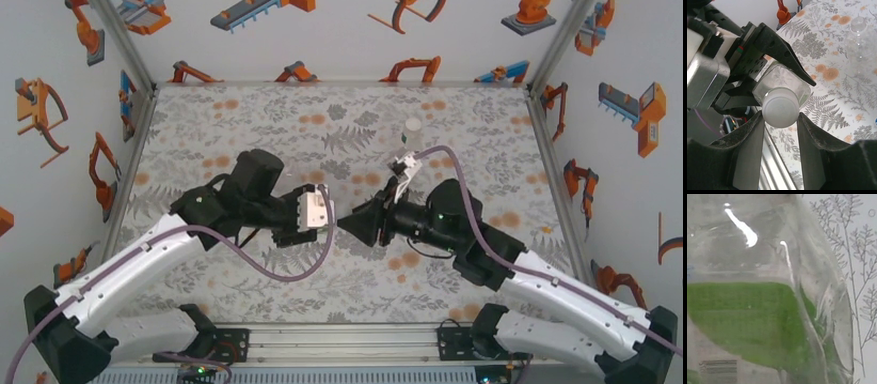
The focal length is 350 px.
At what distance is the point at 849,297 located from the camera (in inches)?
12.94

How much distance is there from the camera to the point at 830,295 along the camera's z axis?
0.34 meters

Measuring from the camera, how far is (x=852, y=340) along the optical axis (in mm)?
326

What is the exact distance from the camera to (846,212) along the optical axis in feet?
1.10

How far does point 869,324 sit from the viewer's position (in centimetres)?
32.5

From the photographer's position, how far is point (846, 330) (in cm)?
33.3

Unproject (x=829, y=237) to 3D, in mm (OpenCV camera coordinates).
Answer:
(42, -47, 335)

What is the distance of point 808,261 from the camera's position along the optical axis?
13.45 inches

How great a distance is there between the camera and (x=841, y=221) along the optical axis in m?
0.33

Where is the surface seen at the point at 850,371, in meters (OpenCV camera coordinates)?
(0.064, 0.077, 0.334)

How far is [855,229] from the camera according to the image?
1.091ft
